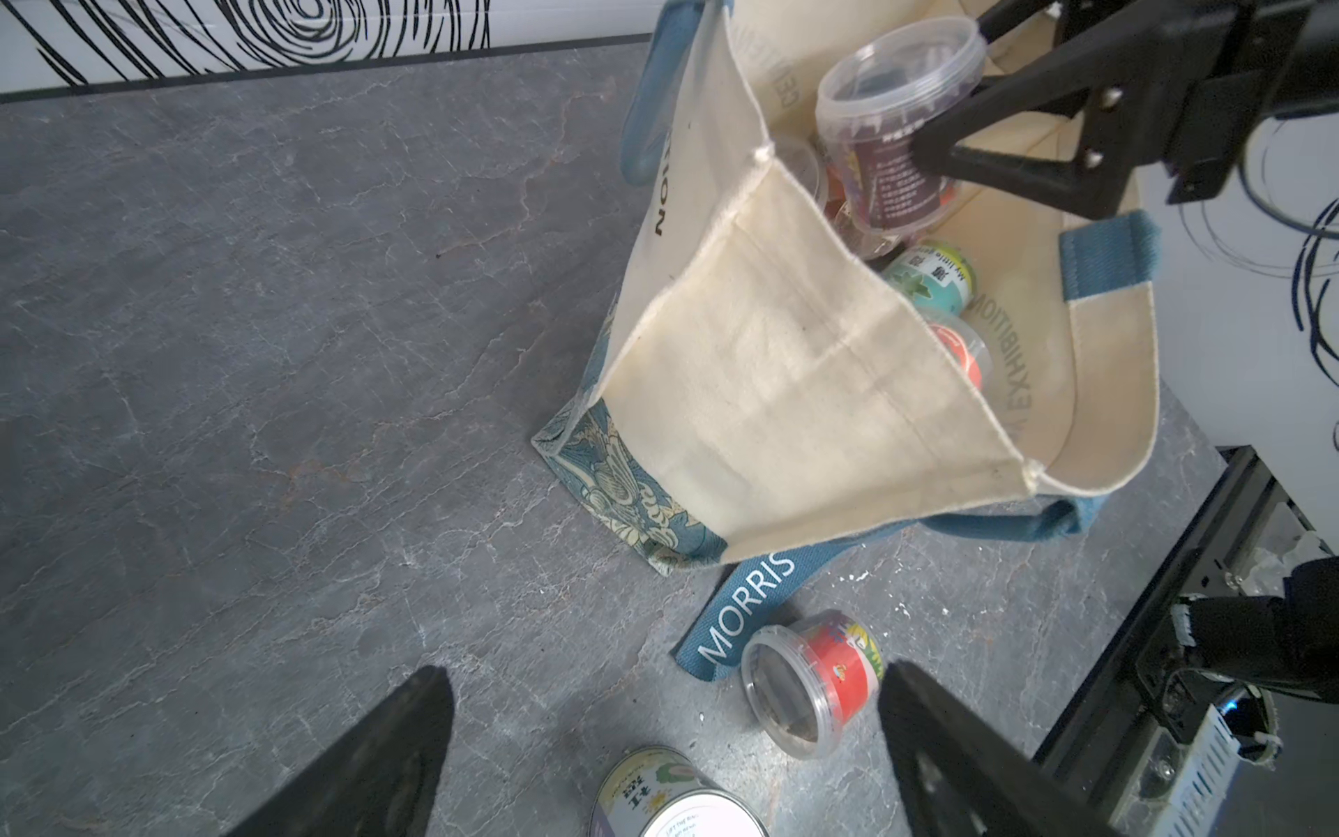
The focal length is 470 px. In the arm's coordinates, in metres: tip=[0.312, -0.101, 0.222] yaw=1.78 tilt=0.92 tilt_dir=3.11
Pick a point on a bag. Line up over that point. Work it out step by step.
Bag: pixel (774, 416)
Where the gripper would land: (560, 657)
Error right in the picture ~ 0.053 m
Error up in the picture ~ 0.079 m
Picture right, in the arm's axes = (cos(yaw), sin(yaw)) = (cos(1.78), sin(1.78)) = (-0.208, 0.978)
Picture up, in the arm's axes = (-sin(yaw), cos(yaw)) = (-0.978, -0.208)
Move = error right * picture right + error up * picture up = 0.053 * (-0.208, 0.978) + 0.079 * (-0.978, -0.208) = (-0.088, 0.035) m
Goal = tip + move = (0.312, -0.101) + (-0.088, 0.035) = (0.224, -0.066) m
Distance to move = sqrt((-0.088)**2 + 0.035**2) = 0.095 m
Lined up before the move (within 0.02 m)? 0.095 >= 0.02, so no
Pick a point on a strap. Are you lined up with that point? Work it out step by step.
Strap: pixel (764, 579)
Where the gripper would land: (560, 657)
Error right in the picture ~ 0.135 m
Error up in the picture ~ 0.045 m
Picture right, in the arm's axes = (cos(yaw), sin(yaw)) = (cos(1.78), sin(1.78)) = (-0.208, 0.978)
Picture up, in the arm's axes = (-sin(yaw), cos(yaw)) = (-0.978, -0.208)
Move = error right * picture right + error up * picture up = 0.135 * (-0.208, 0.978) + 0.045 * (-0.978, -0.208) = (-0.072, 0.123) m
Goal = tip + move = (0.312, -0.101) + (-0.072, 0.123) = (0.240, 0.022) m
Distance to move = sqrt((-0.072)**2 + 0.123**2) = 0.143 m
Lined up (within 0.02 m)? 0.143 >= 0.02, so no
